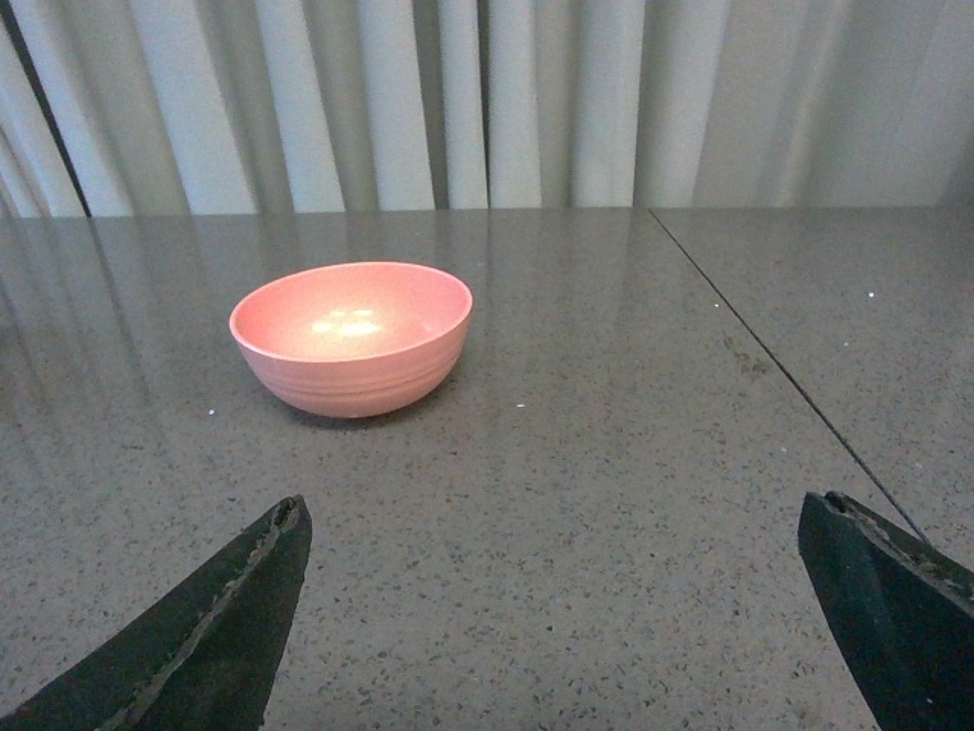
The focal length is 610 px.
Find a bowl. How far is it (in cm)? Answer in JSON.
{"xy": [353, 338], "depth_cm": 40.9}
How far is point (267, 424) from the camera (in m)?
0.34
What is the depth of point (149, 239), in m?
0.64
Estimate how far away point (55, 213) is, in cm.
72.4
